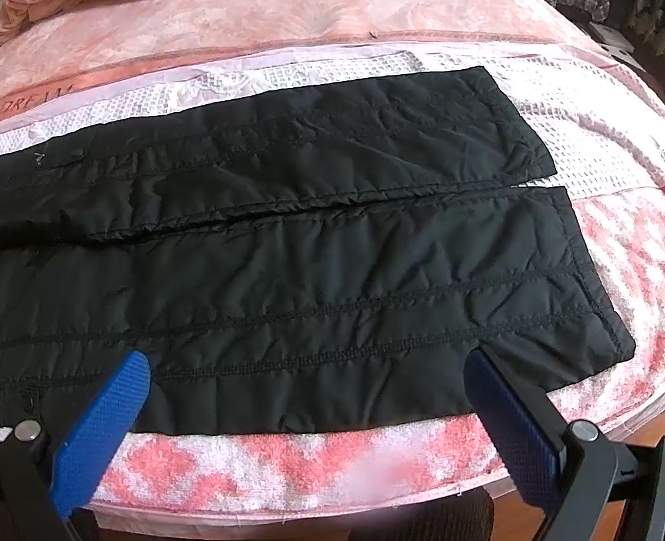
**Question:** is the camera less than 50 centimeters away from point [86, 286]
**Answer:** Yes.

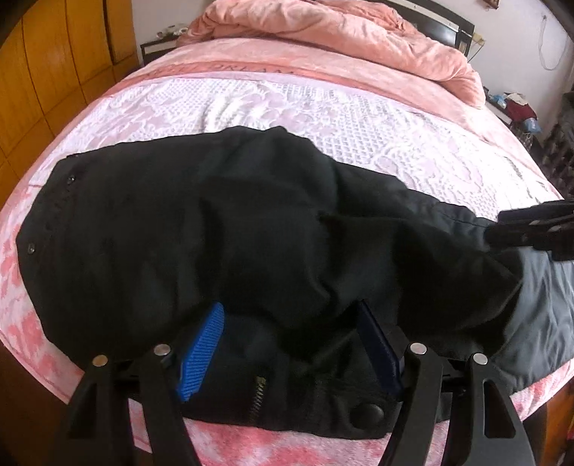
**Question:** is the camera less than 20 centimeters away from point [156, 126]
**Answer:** No.

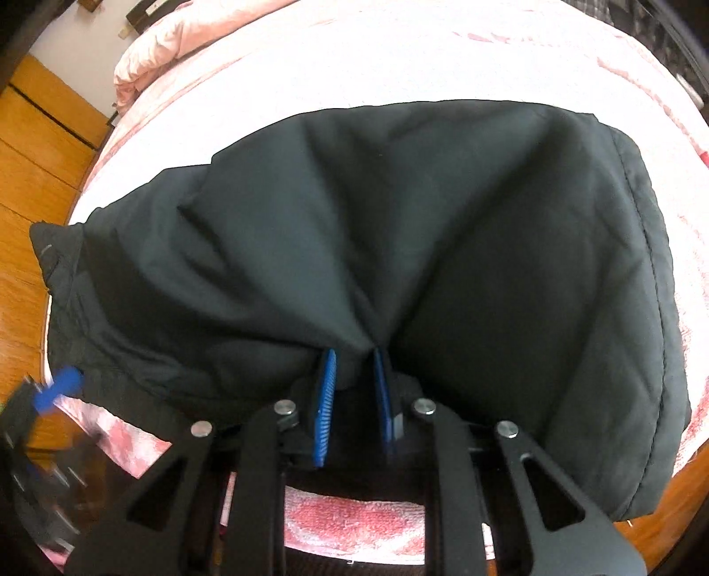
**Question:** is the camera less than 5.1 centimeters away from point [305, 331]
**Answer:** No.

